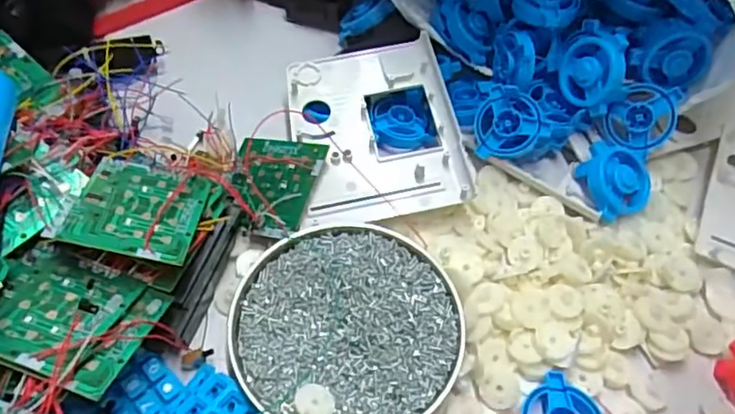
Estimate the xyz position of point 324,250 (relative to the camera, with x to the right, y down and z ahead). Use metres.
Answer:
(-0.028, 0.028, 0.388)

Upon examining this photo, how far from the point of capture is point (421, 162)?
0.424m

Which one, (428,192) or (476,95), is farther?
(476,95)

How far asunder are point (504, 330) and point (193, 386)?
188 mm

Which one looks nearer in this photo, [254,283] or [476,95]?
[254,283]

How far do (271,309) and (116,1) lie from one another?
344 millimetres

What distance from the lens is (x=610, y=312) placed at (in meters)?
0.379

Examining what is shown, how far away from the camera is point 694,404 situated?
14.44 inches

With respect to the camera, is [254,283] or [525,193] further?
[525,193]

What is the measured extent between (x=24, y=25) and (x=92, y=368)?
0.300 metres

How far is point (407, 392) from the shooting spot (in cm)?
34.7

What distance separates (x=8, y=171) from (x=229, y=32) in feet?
0.826

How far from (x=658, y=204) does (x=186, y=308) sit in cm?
33.2

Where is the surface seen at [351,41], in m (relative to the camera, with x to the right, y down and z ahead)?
(-0.013, -0.137, 0.502)

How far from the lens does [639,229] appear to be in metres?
0.428

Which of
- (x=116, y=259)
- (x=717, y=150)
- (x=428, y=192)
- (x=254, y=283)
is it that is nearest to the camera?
(x=116, y=259)

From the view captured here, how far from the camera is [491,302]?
0.379 metres

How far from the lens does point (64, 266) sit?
13.13 inches

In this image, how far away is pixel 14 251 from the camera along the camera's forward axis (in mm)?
327

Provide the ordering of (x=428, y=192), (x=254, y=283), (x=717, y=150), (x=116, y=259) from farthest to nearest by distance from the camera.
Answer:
1. (x=717, y=150)
2. (x=428, y=192)
3. (x=254, y=283)
4. (x=116, y=259)

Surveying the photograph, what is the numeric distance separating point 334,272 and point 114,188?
141mm

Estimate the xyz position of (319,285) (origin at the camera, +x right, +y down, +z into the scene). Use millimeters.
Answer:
(-30, 49, 381)

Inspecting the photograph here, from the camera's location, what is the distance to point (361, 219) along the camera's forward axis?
1.322 ft
